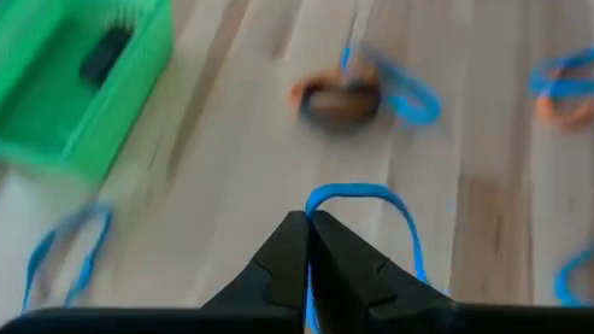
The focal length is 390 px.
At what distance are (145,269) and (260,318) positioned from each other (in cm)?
21.7

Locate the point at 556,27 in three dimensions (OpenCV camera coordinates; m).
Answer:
(0.198, -0.107, 0.307)

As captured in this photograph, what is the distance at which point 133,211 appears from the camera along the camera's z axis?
0.24m

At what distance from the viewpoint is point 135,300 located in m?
0.22

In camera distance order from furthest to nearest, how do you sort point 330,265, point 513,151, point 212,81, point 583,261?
point 212,81, point 513,151, point 583,261, point 330,265

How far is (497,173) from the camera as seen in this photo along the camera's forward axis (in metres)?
0.25

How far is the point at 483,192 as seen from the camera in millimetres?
247

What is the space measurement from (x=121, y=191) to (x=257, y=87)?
0.393 feet

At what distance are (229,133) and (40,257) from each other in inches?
5.56

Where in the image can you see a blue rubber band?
[362, 198]

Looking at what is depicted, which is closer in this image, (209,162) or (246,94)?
(209,162)

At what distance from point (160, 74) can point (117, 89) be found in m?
0.06

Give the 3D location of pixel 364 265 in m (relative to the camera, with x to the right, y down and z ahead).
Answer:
(0.012, 0.018, 0.073)

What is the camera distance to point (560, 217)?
239mm

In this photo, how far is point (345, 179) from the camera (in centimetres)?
25.3

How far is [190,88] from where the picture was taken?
0.29 m

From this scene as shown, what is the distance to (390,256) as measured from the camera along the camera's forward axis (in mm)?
231

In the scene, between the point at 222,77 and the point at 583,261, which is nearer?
the point at 583,261
